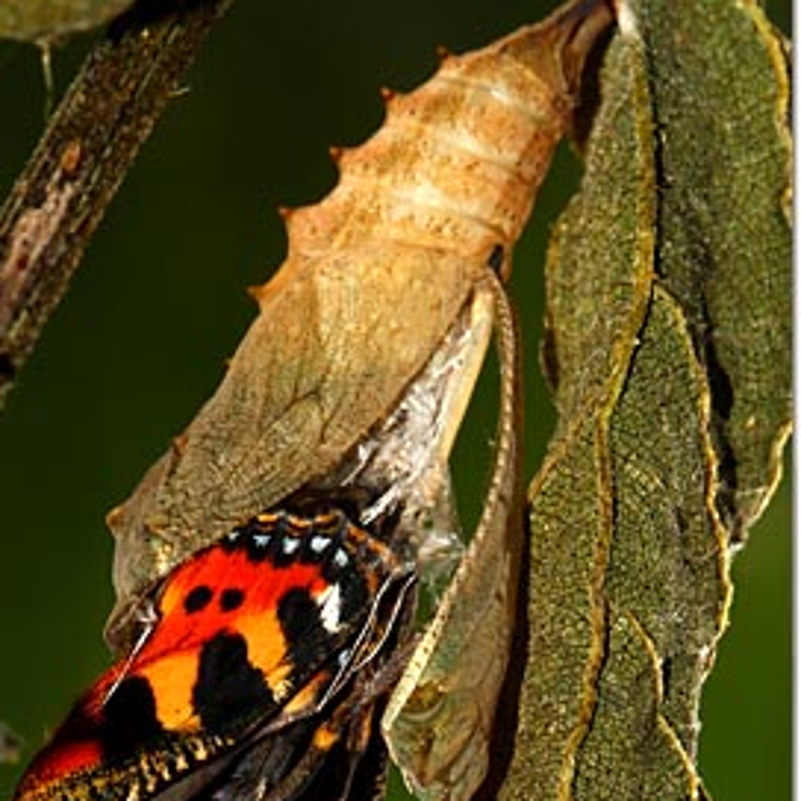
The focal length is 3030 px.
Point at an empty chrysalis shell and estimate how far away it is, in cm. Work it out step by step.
Location: (387, 360)
Edges: (404, 773), (563, 7)
Size in pixels = √((563 − 404)² + (773 − 7)²) = 782 px
True size ≈ 2.0 cm
Distance = focal length × true size / size in pixels = 3030 × 2.0 / 782 = 7.7 cm
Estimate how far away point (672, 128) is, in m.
0.073
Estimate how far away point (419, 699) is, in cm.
7.6
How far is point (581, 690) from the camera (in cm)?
7.4
